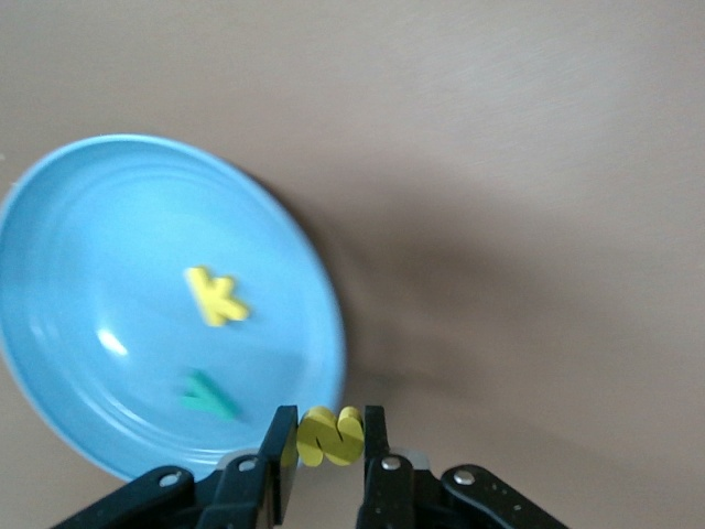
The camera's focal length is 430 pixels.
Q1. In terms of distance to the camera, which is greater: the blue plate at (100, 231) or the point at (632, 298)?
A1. The blue plate at (100, 231).

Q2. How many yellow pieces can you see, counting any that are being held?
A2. There are two yellow pieces.

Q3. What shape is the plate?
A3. Round

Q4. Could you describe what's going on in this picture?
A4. A black gripper is holding a small yellow letter-like piece near the edge of a blue plate. A yellow piece and a green piece are already on the plate, which rests on a plain beige surface with a soft shadow beside it.

